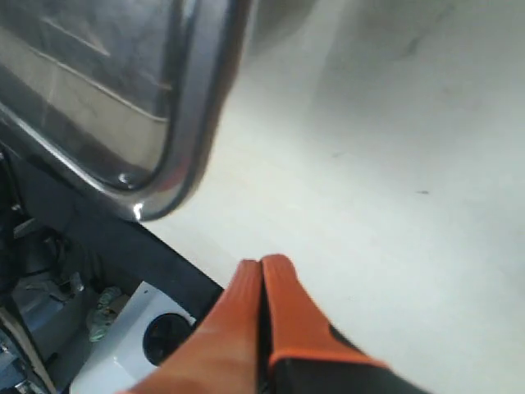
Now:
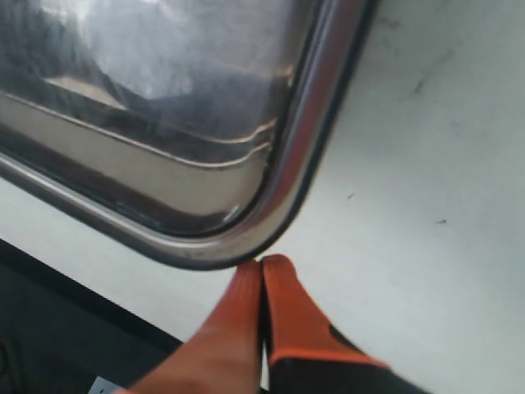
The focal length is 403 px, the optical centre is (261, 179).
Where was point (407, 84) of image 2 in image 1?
[401, 42]
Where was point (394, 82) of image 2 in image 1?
[388, 38]
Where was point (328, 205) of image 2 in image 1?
[318, 162]
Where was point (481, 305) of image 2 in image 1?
[460, 285]
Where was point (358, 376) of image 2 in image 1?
on the gripper
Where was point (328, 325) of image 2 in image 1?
on the gripper
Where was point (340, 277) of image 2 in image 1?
[327, 233]
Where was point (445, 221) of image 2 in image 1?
[429, 195]
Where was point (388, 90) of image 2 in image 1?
[381, 47]
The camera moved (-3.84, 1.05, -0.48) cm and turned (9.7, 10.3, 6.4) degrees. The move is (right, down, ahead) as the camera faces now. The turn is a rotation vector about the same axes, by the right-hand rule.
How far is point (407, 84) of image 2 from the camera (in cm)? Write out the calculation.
Same point in image 1: (401, 42)
Lens distortion: small
Without the rotation = (401, 42) rotated by (-9.7, -10.3, -6.4) degrees = (309, 109)
Shift in x = 309 - 407 = -98 px
Pixels from centre = 309 - 261 = 48 px
Depth = (focal length * move right - pixels from centre * move ahead) / shift = (403 * (-3.84) - 48 * (-0.48)) / (-98) = (-1547.52 - (-23.04)) / (-98) = -1524.48 / (-98) = 15.6 cm
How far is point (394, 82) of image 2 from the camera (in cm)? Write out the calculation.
Same point in image 1: (388, 38)
Lens distortion: small
Without the rotation = (388, 38) rotated by (-9.7, -10.3, -6.4) degrees = (297, 106)
Shift in x = 297 - 394 = -97 px
Pixels from centre = 297 - 261 = 36 px
Depth = (focal length * move right - pixels from centre * move ahead) / shift = (403 * (-3.84) - 36 * (-0.48)) / (-97) = (-1547.52 - (-17.28)) / (-97) = -1530.24 / (-97) = 15.8 cm
